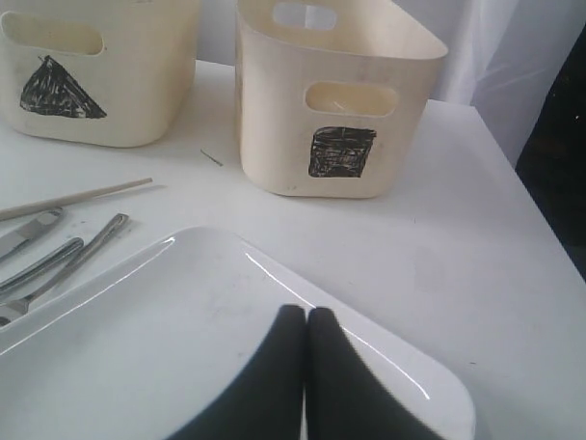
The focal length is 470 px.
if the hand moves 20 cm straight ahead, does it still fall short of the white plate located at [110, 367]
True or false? False.
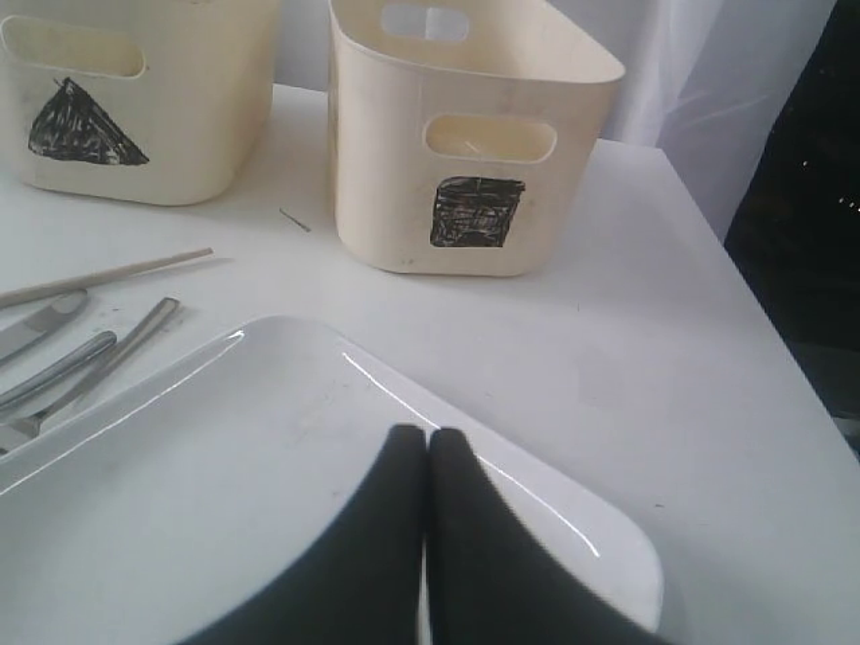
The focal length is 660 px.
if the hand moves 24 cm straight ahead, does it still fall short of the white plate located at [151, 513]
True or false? False.
